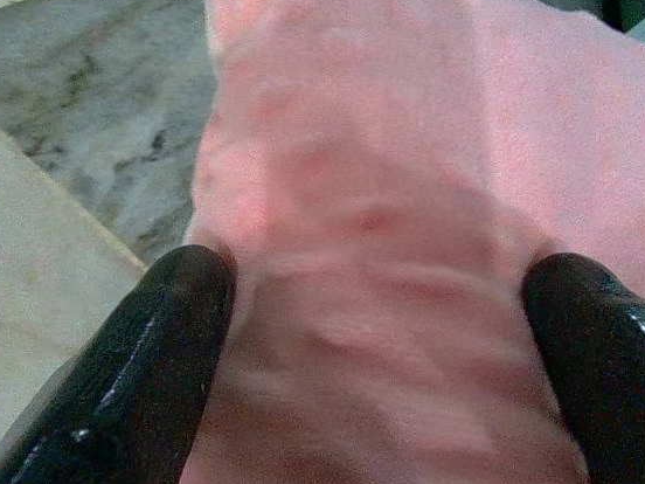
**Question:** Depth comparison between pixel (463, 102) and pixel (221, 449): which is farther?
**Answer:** pixel (463, 102)

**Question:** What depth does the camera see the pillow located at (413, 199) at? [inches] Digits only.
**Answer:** 3.8

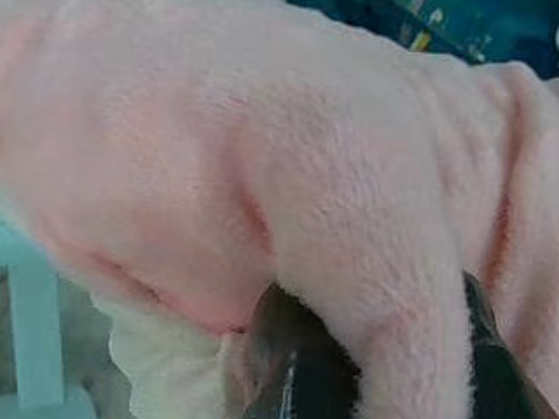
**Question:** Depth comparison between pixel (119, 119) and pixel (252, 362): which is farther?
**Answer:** pixel (119, 119)

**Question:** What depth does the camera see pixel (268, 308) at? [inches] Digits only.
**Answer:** 3.0

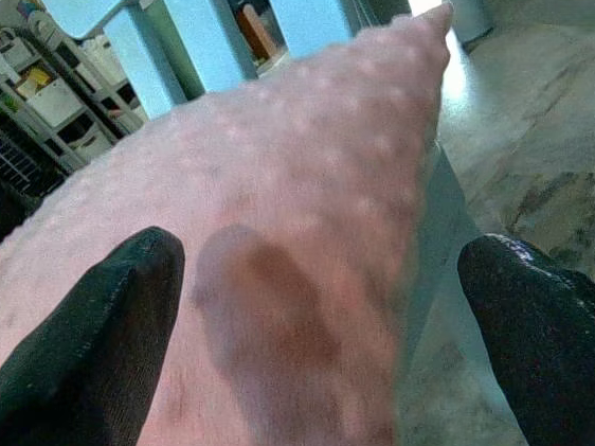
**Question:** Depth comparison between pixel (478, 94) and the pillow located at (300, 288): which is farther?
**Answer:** pixel (478, 94)

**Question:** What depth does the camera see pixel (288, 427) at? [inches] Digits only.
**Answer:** 4.0

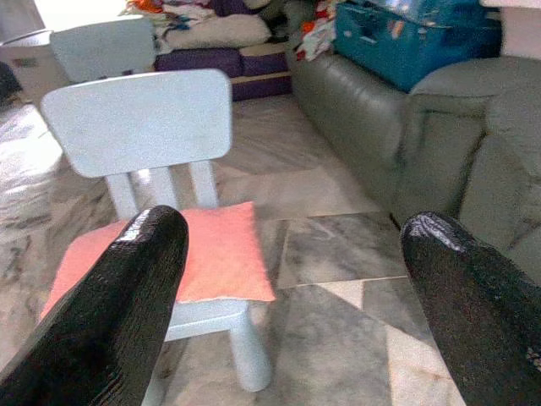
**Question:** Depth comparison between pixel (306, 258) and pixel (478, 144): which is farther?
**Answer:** pixel (306, 258)

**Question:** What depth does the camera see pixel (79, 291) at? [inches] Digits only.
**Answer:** 2.5

